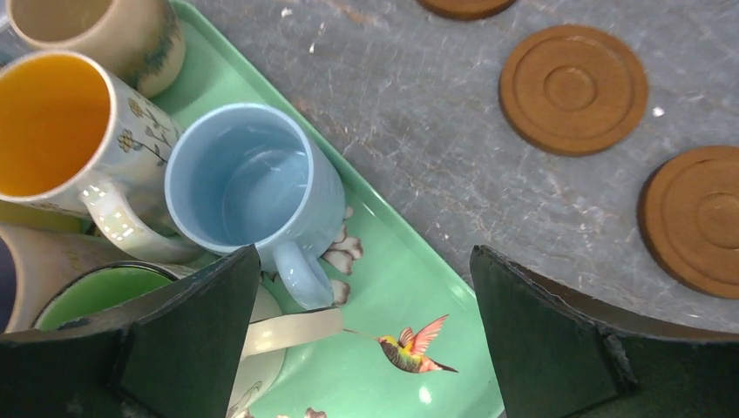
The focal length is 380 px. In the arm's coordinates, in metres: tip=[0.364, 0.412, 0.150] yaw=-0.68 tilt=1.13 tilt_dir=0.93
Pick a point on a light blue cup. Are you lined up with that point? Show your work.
Light blue cup: pixel (240, 187)
Where the gripper would land, going straight down: (378, 275)
Error right in the image ≈ -0.109 m
Error up in the image ≈ 0.068 m
Image right, in the arm's axes = (cos(yaw), sin(yaw)) = (cos(-0.68), sin(-0.68)) = (0.778, -0.629)
Image up, in the arm's axes = (-sin(yaw), cos(yaw)) = (0.629, 0.778)
Move = error right · image right + error up · image up = -0.109 · (0.778, -0.629) + 0.068 · (0.629, 0.778) = (-0.042, 0.121) m
New position = tip + move = (0.364, 0.412) + (-0.042, 0.121) = (0.322, 0.533) m
Distance to move = √((-0.042)² + 0.121²) = 0.128 m
Lined up (within 0.02 m)? 0.128 ≥ 0.02, so no
